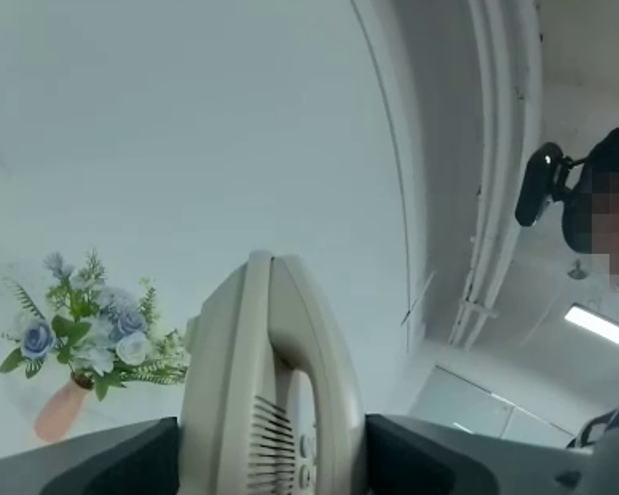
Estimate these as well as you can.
- deeper object, the spot at column 457, row 368 vs the spot at column 184, row 131: The spot at column 457, row 368
- depth gap the spot at column 209, row 195 vs the spot at column 169, row 130: 91 millimetres
- the spot at column 406, row 170 camera depth: 1278 millimetres
- the spot at column 189, row 293 depth estimate: 493 millimetres
- the spot at column 372, row 174 camera depth: 1009 millimetres
